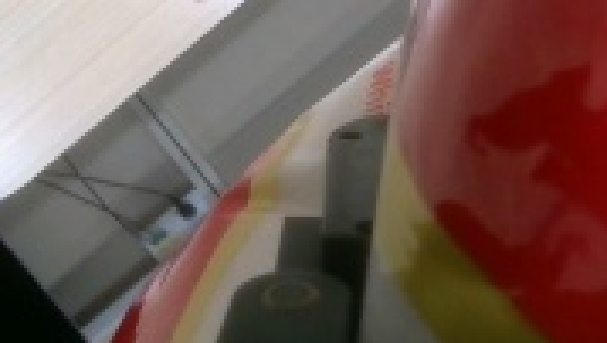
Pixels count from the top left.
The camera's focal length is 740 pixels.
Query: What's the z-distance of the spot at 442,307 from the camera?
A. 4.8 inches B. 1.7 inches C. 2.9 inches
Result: C
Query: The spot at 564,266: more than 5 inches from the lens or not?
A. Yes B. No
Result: B
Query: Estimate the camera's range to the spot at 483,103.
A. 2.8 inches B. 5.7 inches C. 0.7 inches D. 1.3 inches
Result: A
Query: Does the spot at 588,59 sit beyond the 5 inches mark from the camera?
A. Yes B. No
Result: B
